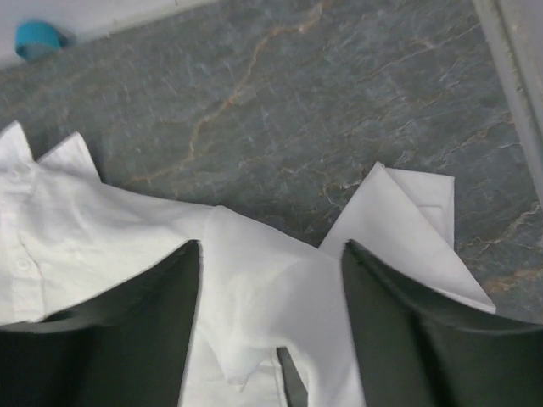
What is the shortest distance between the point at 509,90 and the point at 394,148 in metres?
0.101

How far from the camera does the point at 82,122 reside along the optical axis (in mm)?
392

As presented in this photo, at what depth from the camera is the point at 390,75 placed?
32.0 cm

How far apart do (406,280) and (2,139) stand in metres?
0.420

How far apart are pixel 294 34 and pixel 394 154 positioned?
154 millimetres

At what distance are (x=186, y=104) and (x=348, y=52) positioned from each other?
16.3cm

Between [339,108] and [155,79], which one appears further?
[155,79]

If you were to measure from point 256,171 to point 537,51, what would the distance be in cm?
25.8

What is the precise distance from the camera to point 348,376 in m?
0.243

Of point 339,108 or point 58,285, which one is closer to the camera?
point 339,108

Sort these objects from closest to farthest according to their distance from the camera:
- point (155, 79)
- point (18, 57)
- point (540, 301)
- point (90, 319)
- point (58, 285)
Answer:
point (90, 319) < point (540, 301) < point (58, 285) < point (155, 79) < point (18, 57)

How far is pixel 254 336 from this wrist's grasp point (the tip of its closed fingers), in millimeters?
117

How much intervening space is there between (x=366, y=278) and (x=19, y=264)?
36.6cm

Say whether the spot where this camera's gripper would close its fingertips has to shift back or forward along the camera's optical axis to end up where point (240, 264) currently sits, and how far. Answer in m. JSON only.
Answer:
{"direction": "forward", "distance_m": 0.104}

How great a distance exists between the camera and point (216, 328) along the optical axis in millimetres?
256

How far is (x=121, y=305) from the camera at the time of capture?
81 millimetres

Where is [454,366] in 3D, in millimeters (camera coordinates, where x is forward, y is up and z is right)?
(55, -25, 28)

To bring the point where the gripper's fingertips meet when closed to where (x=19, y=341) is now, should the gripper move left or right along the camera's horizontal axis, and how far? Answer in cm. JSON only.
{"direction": "left", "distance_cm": 3.0}

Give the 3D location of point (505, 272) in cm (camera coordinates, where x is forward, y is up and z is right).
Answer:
(26.5, -5.1, 17.2)

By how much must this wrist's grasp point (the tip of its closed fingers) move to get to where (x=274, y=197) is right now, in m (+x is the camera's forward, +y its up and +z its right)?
(0.172, 0.023, 0.003)

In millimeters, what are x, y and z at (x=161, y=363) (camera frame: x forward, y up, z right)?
(94, -41, -28)

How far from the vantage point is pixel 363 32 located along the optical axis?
1.102 ft

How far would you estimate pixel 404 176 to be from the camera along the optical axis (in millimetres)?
296

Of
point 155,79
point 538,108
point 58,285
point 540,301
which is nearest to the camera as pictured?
point 540,301

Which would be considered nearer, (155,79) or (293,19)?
(293,19)

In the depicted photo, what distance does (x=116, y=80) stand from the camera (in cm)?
39.3

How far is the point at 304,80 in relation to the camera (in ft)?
1.114
